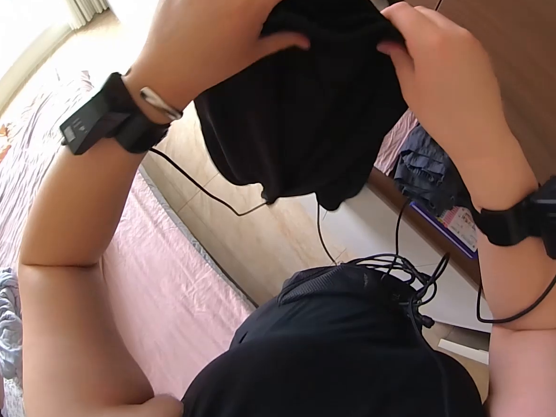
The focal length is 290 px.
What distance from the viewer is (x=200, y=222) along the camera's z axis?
154.9cm

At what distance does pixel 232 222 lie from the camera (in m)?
1.547

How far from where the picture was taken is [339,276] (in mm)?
465

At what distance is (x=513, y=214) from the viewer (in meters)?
0.179

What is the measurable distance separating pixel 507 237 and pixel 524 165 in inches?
2.54

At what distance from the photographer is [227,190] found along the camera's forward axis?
163.6 cm

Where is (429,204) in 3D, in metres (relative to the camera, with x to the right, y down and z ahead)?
(0.370, -0.008, 0.646)

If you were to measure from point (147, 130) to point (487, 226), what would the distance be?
0.301 meters

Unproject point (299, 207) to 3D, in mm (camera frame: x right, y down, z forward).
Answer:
(116, -8, 1559)

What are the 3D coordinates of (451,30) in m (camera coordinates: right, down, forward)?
(0.121, -0.130, 0.154)

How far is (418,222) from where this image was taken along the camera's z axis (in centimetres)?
69.2

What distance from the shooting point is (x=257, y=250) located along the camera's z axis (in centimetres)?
154.0

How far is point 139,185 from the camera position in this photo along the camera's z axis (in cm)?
111.4

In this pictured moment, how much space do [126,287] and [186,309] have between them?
0.913 feet

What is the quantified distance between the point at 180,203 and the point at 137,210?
520mm

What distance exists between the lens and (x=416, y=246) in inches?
65.79
